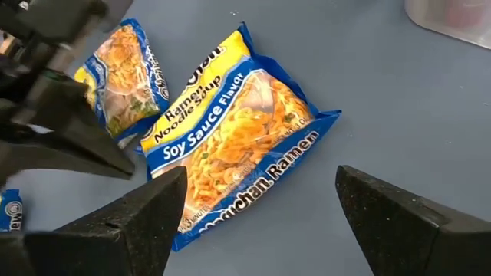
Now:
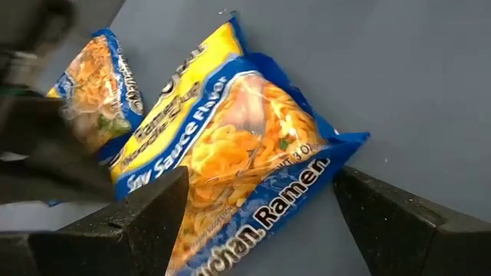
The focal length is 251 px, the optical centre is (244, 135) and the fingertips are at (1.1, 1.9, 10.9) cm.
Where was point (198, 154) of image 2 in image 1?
[226, 128]
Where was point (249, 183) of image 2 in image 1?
[264, 148]
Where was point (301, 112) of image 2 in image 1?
[297, 99]
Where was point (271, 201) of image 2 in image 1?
[278, 160]
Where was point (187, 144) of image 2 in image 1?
[215, 122]
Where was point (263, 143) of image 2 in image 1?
[274, 119]
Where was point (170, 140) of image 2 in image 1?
[199, 119]
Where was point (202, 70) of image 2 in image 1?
[222, 67]
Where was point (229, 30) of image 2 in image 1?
[239, 36]
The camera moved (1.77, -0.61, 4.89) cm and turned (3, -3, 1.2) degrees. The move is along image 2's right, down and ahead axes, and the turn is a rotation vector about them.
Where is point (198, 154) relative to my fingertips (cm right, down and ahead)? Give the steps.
Match in image 1: (226, 128)
Lens distortion: small
Corrected for the turn = (226, 128) rotated by (-3, 3, -1.2) degrees = (239, 141)
Parallax in x = 239 − 198 = 41 px
Pixels from centre = 239 − 244 = -5 px
Depth = (focal length × move right − pixels from centre × move ahead) ÷ parallax = (251 × 1.77 − (-5) × 4.89) ÷ 41 = (444.27 − (-24.45)) ÷ 41 = 468.72 ÷ 41 = 11.4 cm
Right of the camera = (x − centre x) × depth ÷ focal length = (198 − 244) × 11.4 ÷ 251 = -2.1 cm
Down from the camera = (y − centre y) × depth ÷ focal length = (154 − 135) × 11.4 ÷ 251 = 0.9 cm
From the fingertips = (right, down, depth) − fingertips = (-2.1, 0.9, 11.4) − (1.1, 1.9, 10.9) = (-3.2, -1.0, 0.5) cm
Between the fingers? maybe
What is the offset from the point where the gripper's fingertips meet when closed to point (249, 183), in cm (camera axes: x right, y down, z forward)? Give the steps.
Match in image 1: (264, 148)
Lens distortion: small
Corrected for the turn = (264, 148) rotated by (-3, 3, -1.2) degrees = (278, 161)
Parallax in x = 278 − 249 = 29 px
Pixels from centre = 278 − 244 = 34 px
Depth = (focal length × move right − pixels from centre × move ahead) ÷ parallax = (251 × 1.77 − 34 × 4.89) ÷ 29 = (444.27 − 166.26) ÷ 29 = 278.01 ÷ 29 = 9.6 cm
Right of the camera = (x − centre x) × depth ÷ focal length = (249 − 244) × 9.6 ÷ 251 = 0.2 cm
Down from the camera = (y − centre y) × depth ÷ focal length = (183 − 135) × 9.6 ÷ 251 = 1.8 cm
From the fingertips = (right, down, depth) − fingertips = (0.2, 1.8, 9.6) − (1.1, 1.9, 10.9) = (-0.9, -0.1, -1.3) cm
Between the fingers? yes
